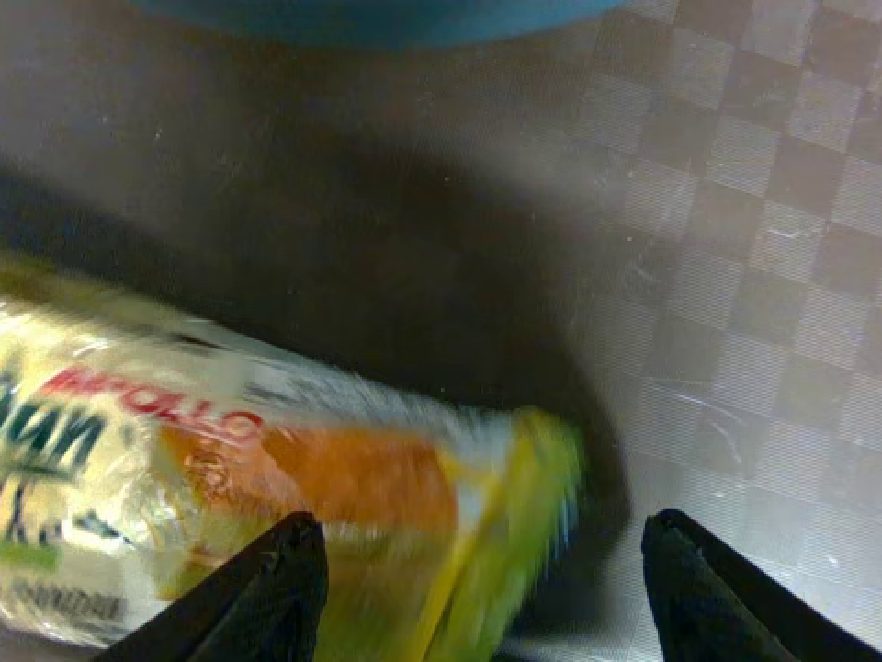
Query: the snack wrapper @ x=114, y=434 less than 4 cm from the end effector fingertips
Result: no
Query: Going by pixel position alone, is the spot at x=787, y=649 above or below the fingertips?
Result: below
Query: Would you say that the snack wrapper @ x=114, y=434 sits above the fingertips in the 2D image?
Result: yes
